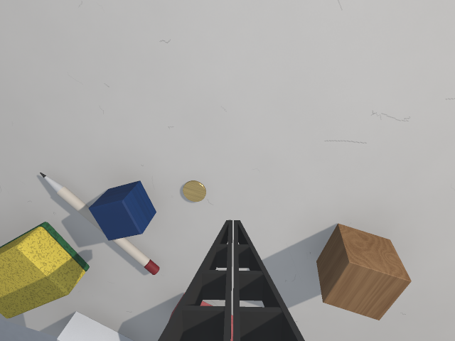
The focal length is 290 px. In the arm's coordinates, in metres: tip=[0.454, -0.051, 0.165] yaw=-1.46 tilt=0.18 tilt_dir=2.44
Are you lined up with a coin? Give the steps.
Coin: at (194, 191)
Where the gripper would land: (249, 155)
Offset right in the image ≈ -0.041 m
Offset up in the image ≈ -0.032 m
Image right, in the arm's axes = (cos(yaw), sin(yaw)) = (cos(-1.46), sin(-1.46)) = (0.111, -0.994)
Image up, in the arm's axes = (-sin(yaw), cos(yaw)) = (0.994, 0.111)
Move = offset right × image right + offset up × image up = -0.041 × (0.111, -0.994) + (-0.032) × (0.994, 0.111) = (-0.036, 0.037) m
Target = tip + move = (0.454, -0.051) + (-0.036, 0.037) = (0.418, -0.014) m
Distance to move = √((-0.036)² + 0.037²) = 0.052 m
Lined up (within 0.02 m)? 0.052 ≥ 0.02, so no
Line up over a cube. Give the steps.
Cube: at (123, 211)
Where the gripper would land: (249, 155)
Offset right in the image ≈ -0.085 m
Offset up in the image ≈ -0.036 m
Image right, in the arm's axes = (cos(yaw), sin(yaw)) = (cos(-1.46), sin(-1.46)) = (0.111, -0.994)
Image up, in the arm's axes = (-sin(yaw), cos(yaw)) = (0.994, 0.111)
Move = offset right × image right + offset up × image up = -0.085 × (0.111, -0.994) + (-0.036) × (0.994, 0.111) = (-0.045, 0.080) m
Target = tip + move = (0.454, -0.051) + (-0.045, 0.080) = (0.409, 0.029) m
Distance to move = √((-0.045)² + 0.080²) = 0.092 m
Lined up already (within 0.02 m)? 0.092 ≥ 0.02, so no
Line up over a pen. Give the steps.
Pen: at (87, 214)
Where the gripper would land: (249, 155)
Offset right in the image ≈ -0.133 m
Offset up in the image ≈ -0.060 m
Image right, in the arm's axes = (cos(yaw), sin(yaw)) = (cos(-1.46), sin(-1.46)) = (0.111, -0.994)
Image up, in the arm's axes = (-sin(yaw), cos(yaw)) = (0.994, 0.111)
Move = offset right × image right + offset up × image up = -0.133 × (0.111, -0.994) + (-0.060) × (0.994, 0.111) = (-0.074, 0.126) m
Target = tip + move = (0.454, -0.051) + (-0.074, 0.126) = (0.380, 0.075) m
Distance to move = √((-0.074)² + 0.126²) = 0.146 m
Lined up already (within 0.02 m)? 0.146 ≥ 0.02, so no
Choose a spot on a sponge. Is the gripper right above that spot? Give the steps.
Sponge: at (37, 270)
Where the gripper would land: (249, 155)
Offset right in the image ≈ -0.172 m
Offset up in the image ≈ -0.103 m
Image right, in the arm's axes = (cos(yaw), sin(yaw)) = (cos(-1.46), sin(-1.46)) = (0.111, -0.994)
Image up, in the arm's axes = (-sin(yaw), cos(yaw)) = (0.994, 0.111)
Move = offset right × image right + offset up × image up = -0.172 × (0.111, -0.994) + (-0.103) × (0.994, 0.111) = (-0.121, 0.160) m
Target = tip + move = (0.454, -0.051) + (-0.121, 0.160) = (0.333, 0.109) m
Distance to move = √((-0.121)² + 0.160²) = 0.201 m
Lined up (within 0.02 m)? 0.201 ≥ 0.02, so no
